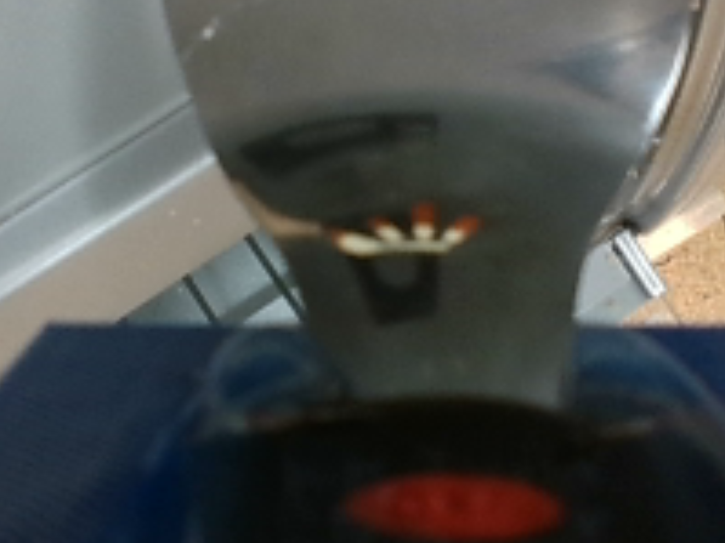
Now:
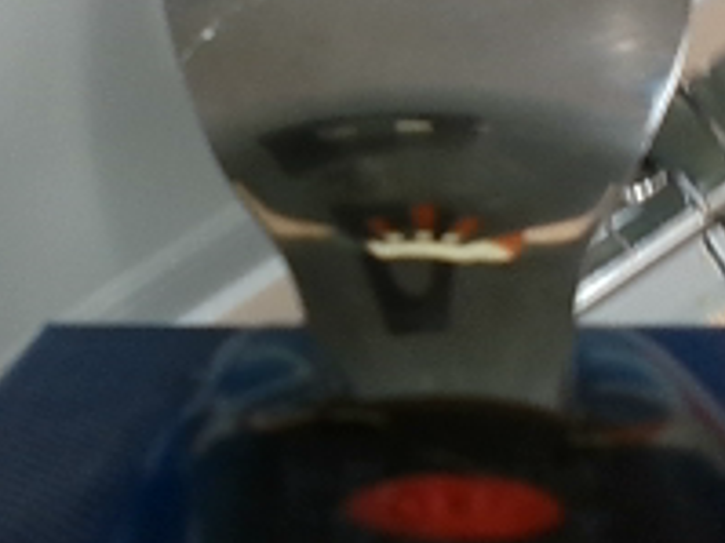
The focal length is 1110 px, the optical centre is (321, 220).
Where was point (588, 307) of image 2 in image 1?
hidden
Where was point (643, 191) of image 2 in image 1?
hidden
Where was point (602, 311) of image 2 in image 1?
hidden
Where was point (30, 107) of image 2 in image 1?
out of view
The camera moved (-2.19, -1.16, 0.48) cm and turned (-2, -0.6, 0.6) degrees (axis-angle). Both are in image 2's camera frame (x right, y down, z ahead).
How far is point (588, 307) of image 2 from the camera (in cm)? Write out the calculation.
In image 1: hidden, so can't triangulate
Depth by eye ≈ 31.7 cm
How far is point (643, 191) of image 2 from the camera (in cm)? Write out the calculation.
In image 1: hidden, so can't triangulate
Depth by eye ≈ 28.0 cm
